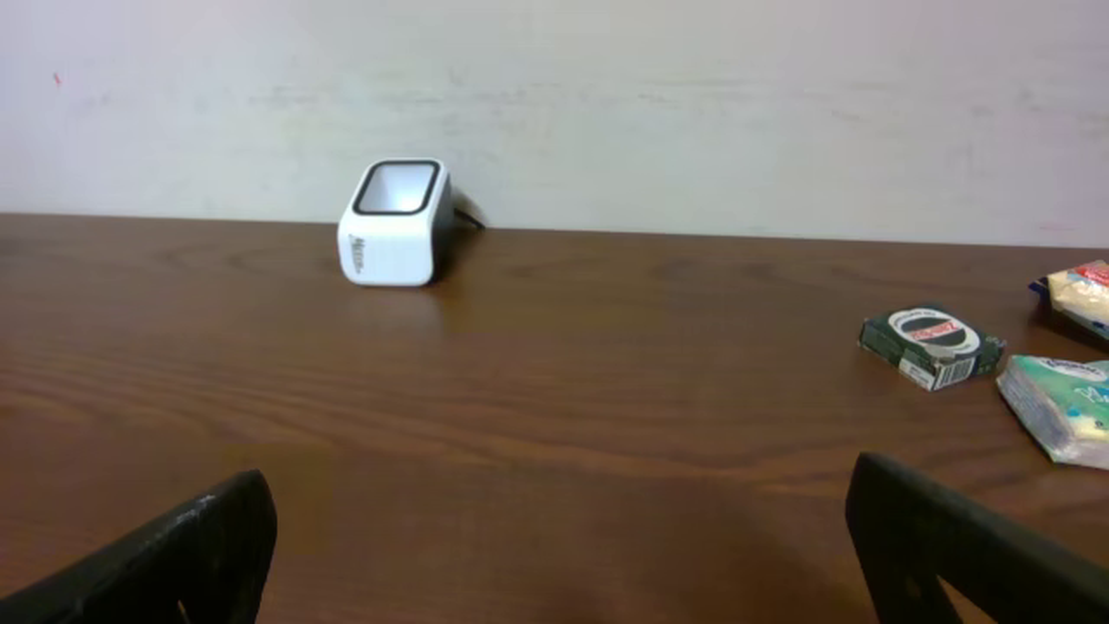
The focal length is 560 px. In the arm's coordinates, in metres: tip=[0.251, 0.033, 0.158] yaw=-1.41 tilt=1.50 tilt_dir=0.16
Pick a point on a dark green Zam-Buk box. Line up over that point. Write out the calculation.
Dark green Zam-Buk box: at (941, 352)
Going straight down, the gripper lands: below the picture
Error right in the picture ≈ 0.256 m
Error up in the picture ≈ 0.250 m
Picture right, in the arm's axes = (cos(yaw), sin(yaw)) = (cos(-1.41), sin(-1.41)) = (0.160, -0.987)
Picture up, in the arm's axes = (-sin(yaw), cos(yaw)) = (0.987, 0.160)
Move = error right × picture right + error up × picture up = 0.256 × (0.160, -0.987) + 0.250 × (0.987, 0.160) = (0.288, -0.213) m
New position = tip + move = (0.251, 0.033) + (0.288, -0.213) = (0.539, -0.180) m
Distance to move = √(0.288² + (-0.213)²) = 0.358 m
Lined up before moving (within 0.02 m)? 0.358 ≥ 0.02, so no
